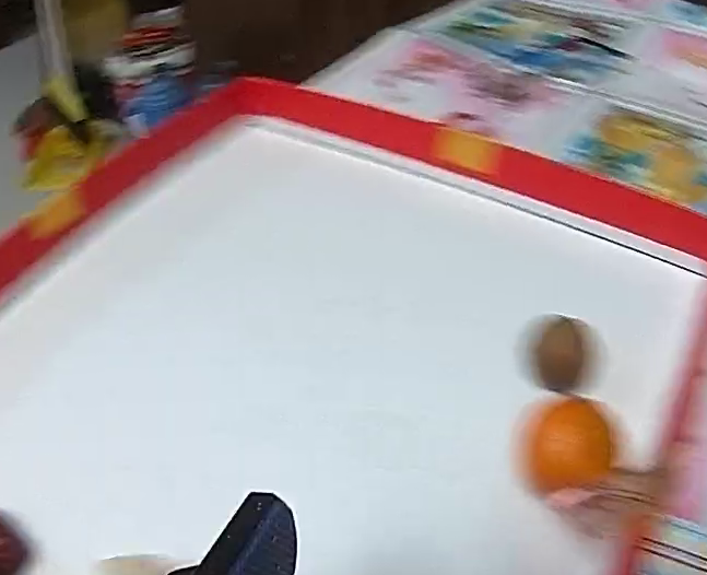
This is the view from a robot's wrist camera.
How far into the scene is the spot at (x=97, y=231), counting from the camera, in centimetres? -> 29.7cm
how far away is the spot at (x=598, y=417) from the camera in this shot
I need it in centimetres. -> 17.7cm
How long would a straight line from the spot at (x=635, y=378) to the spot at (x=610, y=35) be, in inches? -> 14.2in
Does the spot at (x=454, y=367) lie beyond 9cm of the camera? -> Yes
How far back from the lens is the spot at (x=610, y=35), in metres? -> 0.476m
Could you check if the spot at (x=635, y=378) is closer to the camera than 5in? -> No
